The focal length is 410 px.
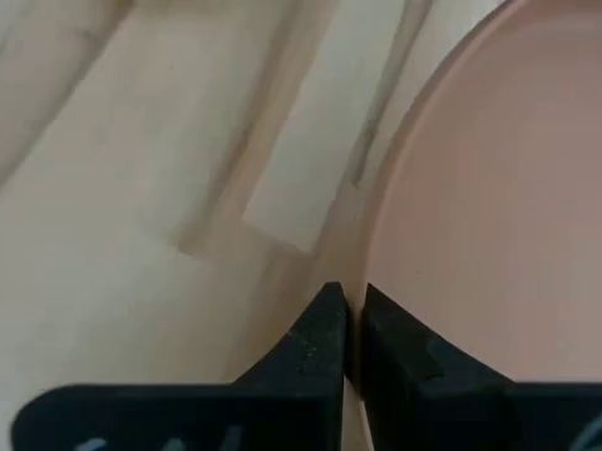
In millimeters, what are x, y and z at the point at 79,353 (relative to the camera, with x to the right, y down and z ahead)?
(-86, 50, 161)

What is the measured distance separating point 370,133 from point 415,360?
0.613ft

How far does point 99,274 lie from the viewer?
0.17 metres

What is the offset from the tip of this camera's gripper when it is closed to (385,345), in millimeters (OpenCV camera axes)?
(1, 2, -36)

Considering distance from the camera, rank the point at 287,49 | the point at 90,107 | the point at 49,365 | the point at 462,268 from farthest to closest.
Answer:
1. the point at 287,49
2. the point at 90,107
3. the point at 49,365
4. the point at 462,268

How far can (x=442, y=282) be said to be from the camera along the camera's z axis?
13.3 cm

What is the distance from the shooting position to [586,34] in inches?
5.54

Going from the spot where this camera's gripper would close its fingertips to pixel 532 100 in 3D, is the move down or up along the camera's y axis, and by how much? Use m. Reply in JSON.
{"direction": "up", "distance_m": 0.063}

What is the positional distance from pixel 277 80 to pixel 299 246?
90mm

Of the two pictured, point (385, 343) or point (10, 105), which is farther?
point (10, 105)

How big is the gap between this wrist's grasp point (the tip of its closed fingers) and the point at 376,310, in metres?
0.02

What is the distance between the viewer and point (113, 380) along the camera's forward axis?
16.4 centimetres

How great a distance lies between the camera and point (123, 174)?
181 mm

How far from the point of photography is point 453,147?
130 mm

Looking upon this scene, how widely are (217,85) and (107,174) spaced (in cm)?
7.0

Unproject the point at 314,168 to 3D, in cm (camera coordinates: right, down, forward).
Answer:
(0.7, -3.0, 21.7)

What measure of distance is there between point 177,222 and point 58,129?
62mm

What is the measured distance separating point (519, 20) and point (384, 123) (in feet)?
0.37

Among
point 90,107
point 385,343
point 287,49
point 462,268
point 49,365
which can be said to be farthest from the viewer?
point 287,49

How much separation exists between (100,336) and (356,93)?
18.1cm

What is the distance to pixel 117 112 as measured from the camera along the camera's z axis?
18.6 centimetres

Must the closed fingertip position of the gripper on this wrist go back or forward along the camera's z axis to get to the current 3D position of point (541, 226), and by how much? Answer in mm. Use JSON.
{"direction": "forward", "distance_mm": 38}

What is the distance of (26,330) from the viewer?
15.7 cm

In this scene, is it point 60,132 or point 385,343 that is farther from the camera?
point 60,132

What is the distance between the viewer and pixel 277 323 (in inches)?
7.57

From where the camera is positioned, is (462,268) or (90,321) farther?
(90,321)

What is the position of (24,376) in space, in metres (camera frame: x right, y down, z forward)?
(-0.103, 0.056, 0.153)
